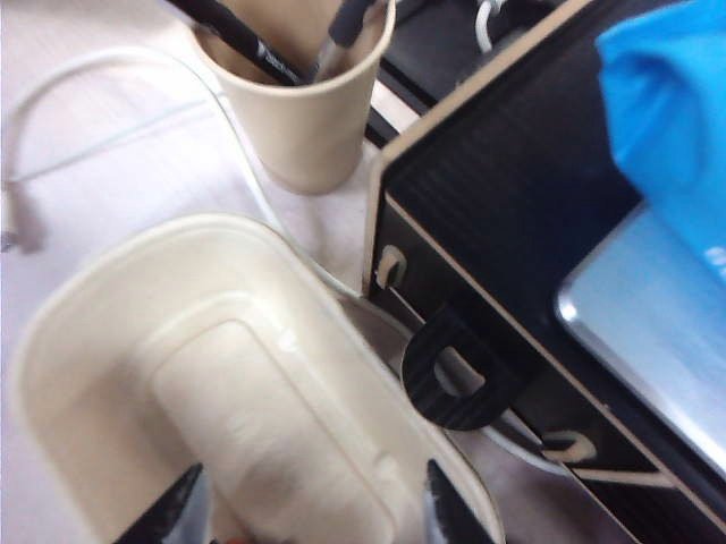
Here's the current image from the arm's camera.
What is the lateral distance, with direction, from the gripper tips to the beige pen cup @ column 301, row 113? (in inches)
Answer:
left by 0.8
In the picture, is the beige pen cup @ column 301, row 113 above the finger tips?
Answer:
yes
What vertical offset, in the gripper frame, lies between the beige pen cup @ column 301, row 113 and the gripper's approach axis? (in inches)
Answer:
up by 1.2
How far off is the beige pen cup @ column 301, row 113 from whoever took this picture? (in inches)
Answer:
7.5
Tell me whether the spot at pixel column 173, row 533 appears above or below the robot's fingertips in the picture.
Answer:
below
